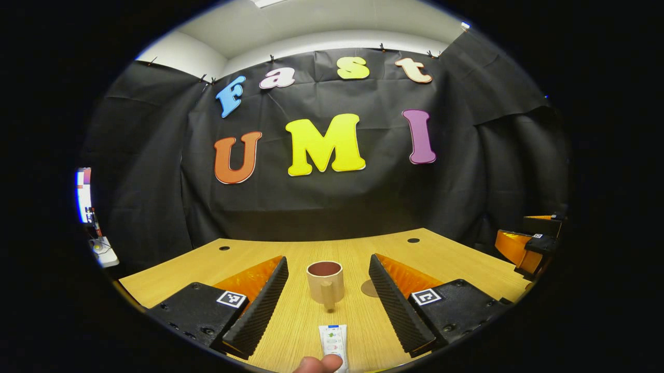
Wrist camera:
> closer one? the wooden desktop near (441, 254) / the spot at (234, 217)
wooden desktop near (441, 254)
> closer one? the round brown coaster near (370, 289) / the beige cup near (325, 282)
beige cup
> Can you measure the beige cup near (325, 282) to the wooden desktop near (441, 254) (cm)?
39.1
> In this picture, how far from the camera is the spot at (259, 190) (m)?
0.715
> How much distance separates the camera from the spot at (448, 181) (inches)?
26.2
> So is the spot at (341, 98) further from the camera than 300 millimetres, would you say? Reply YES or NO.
YES
